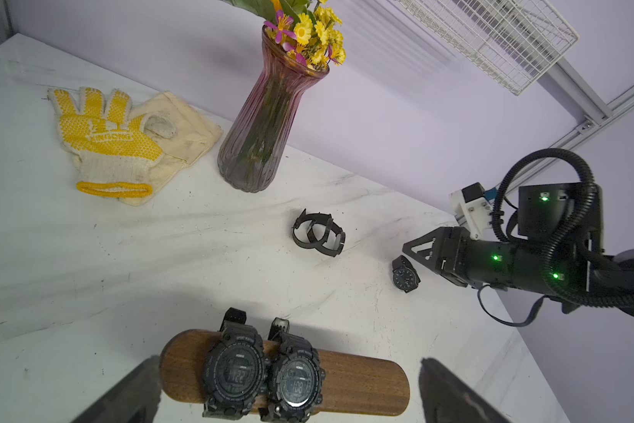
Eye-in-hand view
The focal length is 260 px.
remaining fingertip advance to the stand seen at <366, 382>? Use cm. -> I'd say 10.6 centimeters.
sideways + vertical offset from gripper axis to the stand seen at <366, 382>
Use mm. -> The alignment correction needed for the stand seen at <366, 382> in the gripper's frame is 74 millimeters right and 164 millimeters down.
